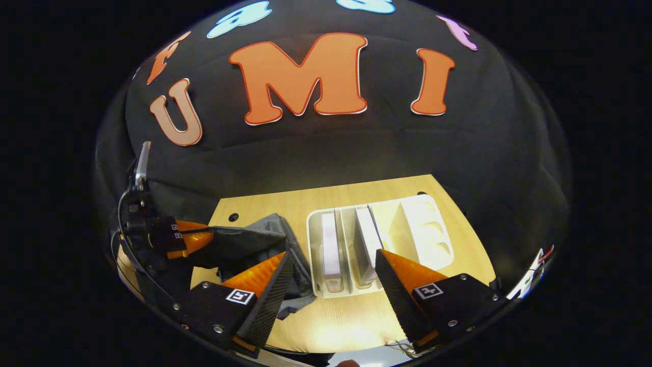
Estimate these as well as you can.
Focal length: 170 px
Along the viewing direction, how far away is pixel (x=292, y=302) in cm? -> 32.4 centimeters.
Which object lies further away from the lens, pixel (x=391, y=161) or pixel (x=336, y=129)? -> Pixel (x=391, y=161).
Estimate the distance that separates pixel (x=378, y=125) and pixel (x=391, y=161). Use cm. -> 21.5 centimeters.
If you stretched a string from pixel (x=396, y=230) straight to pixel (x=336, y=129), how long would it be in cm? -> 41.1 centimeters.
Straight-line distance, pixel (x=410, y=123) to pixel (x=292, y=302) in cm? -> 73.8 centimeters.
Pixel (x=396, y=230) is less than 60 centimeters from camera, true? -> Yes.
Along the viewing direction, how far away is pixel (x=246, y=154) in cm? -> 53.1 centimeters.
